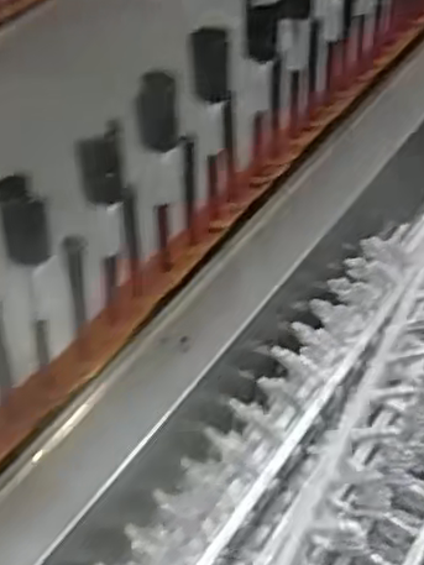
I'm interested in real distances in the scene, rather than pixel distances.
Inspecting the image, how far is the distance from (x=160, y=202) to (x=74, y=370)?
190 millimetres

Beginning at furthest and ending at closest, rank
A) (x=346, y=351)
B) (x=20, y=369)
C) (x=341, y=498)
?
(x=346, y=351), (x=341, y=498), (x=20, y=369)

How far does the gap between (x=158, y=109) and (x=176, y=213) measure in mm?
142

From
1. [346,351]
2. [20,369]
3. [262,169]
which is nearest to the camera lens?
[20,369]

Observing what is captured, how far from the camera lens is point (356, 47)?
45.43 inches

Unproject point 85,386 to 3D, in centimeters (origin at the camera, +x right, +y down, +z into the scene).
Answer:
(-12.6, 10.4, 80.0)

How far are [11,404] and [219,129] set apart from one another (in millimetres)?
378

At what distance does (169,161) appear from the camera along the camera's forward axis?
0.81m

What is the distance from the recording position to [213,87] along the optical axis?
32.41 inches

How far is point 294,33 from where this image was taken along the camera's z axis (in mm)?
977

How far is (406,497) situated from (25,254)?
438 mm

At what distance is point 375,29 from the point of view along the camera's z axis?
1192 millimetres

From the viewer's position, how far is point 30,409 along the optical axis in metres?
0.75

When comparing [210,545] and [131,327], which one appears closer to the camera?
[210,545]

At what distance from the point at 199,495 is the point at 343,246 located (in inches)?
15.57

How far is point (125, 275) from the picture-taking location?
0.82 m

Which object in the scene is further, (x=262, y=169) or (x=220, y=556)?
(x=262, y=169)

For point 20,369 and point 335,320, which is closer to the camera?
point 20,369

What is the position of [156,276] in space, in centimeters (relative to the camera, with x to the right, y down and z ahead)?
(-6.0, -0.6, 86.6)

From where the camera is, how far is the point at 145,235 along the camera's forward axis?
820mm

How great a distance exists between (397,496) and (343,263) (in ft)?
1.06

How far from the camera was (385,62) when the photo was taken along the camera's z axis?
123.7 cm

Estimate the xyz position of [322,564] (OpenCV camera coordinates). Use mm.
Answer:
(102, 261, 741)
